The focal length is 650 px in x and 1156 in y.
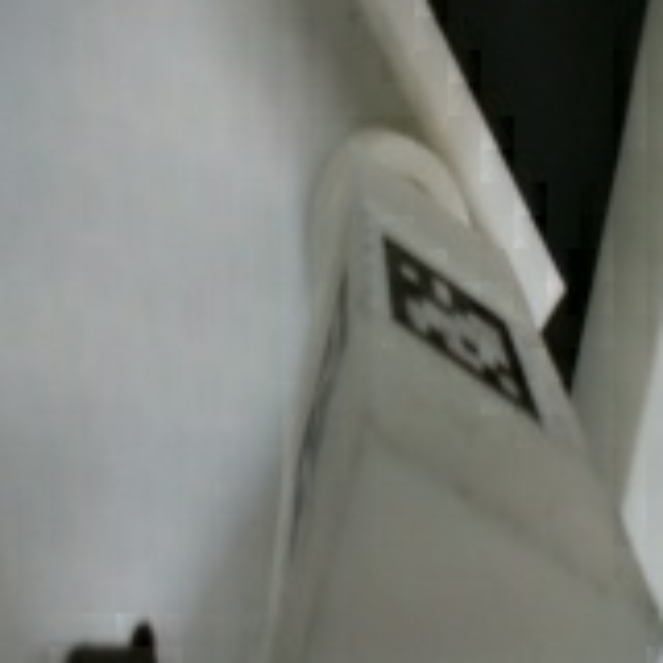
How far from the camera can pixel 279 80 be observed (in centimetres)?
14.8

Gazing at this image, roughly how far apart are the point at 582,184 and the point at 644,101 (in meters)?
0.018

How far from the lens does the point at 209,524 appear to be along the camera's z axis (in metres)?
0.160

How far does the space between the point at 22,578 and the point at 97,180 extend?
5.5 cm

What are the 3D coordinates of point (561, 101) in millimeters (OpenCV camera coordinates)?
(57, -32, 159)

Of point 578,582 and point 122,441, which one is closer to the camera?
point 578,582

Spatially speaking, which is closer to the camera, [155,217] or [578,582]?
[578,582]

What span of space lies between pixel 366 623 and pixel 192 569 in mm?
109

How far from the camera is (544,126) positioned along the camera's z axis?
159mm

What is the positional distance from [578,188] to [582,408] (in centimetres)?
3.2

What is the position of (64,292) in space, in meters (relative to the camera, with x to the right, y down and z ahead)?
(-0.058, -0.005, 0.149)

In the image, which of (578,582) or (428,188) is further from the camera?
(428,188)

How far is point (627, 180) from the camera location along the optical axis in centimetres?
15.7

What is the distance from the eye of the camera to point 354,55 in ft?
0.489

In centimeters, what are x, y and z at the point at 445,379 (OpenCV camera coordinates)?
(1.3, 0.3, 7.2)

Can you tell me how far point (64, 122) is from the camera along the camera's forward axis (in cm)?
14.4

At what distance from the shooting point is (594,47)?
158 mm

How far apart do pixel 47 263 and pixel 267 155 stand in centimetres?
4.9

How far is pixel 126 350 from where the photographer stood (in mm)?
152

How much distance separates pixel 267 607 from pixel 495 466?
0.109 m

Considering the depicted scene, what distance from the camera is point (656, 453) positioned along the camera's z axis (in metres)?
0.142
